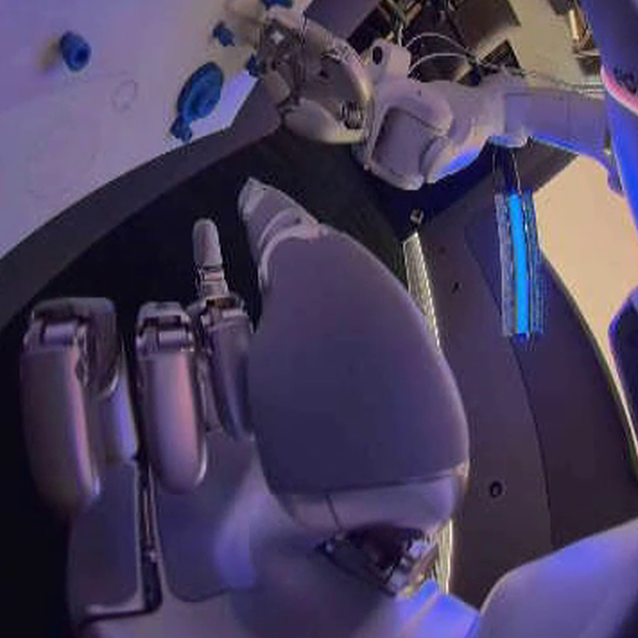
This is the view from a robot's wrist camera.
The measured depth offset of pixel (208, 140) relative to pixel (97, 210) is 14.8 cm.
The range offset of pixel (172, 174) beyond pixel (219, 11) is 18.3 cm.
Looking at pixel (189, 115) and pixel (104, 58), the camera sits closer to pixel (104, 58).
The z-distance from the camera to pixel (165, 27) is 9.2 cm.
